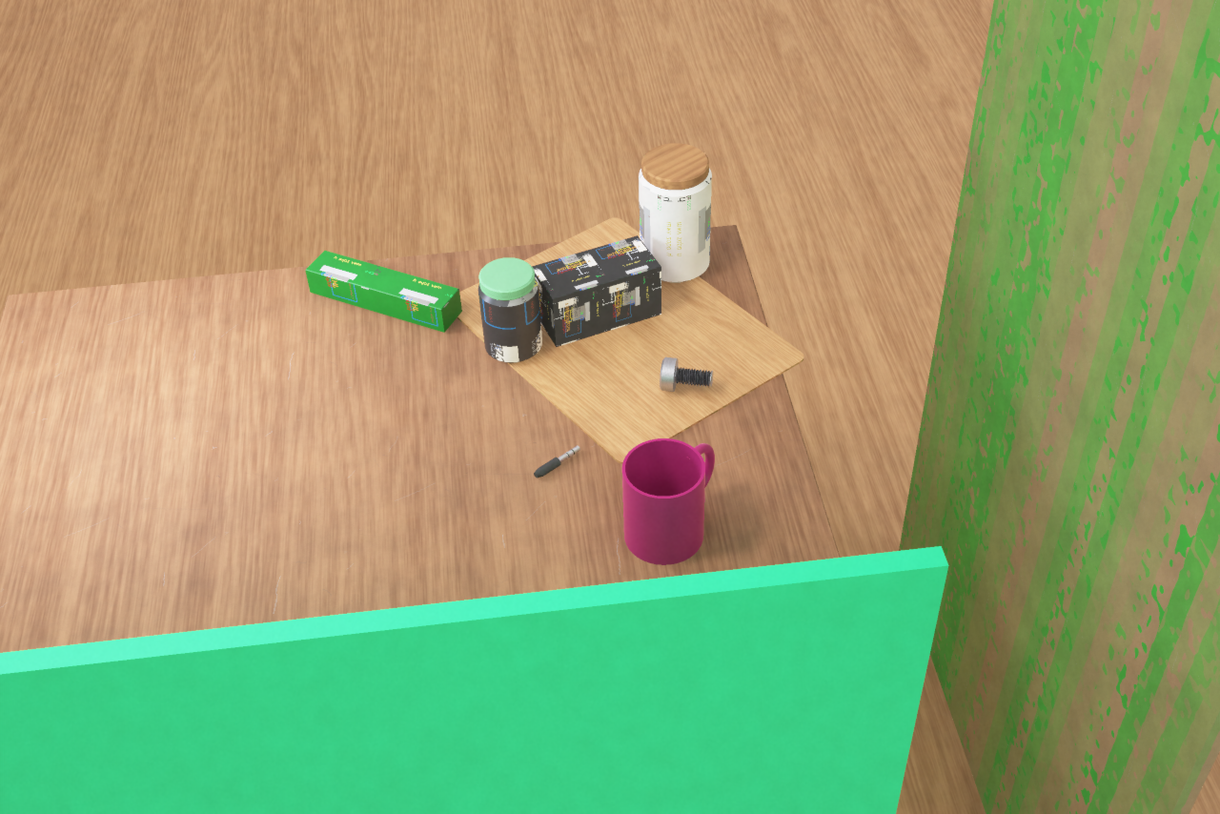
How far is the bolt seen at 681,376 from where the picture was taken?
1.59 metres.
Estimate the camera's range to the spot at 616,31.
3.66 metres.
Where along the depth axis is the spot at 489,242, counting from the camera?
3.03 metres.
